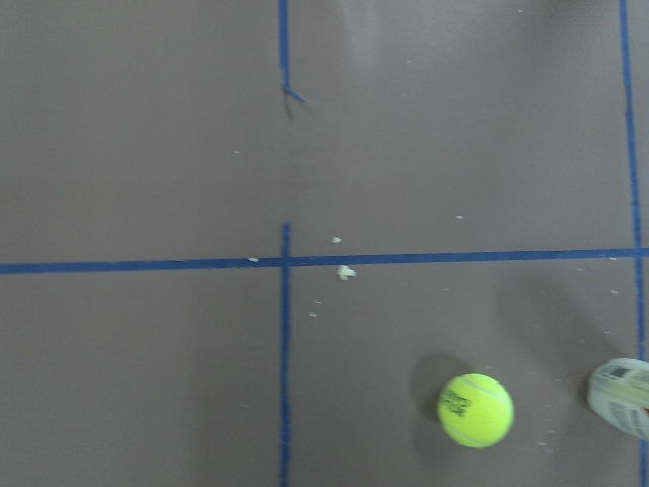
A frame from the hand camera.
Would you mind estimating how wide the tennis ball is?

68 mm

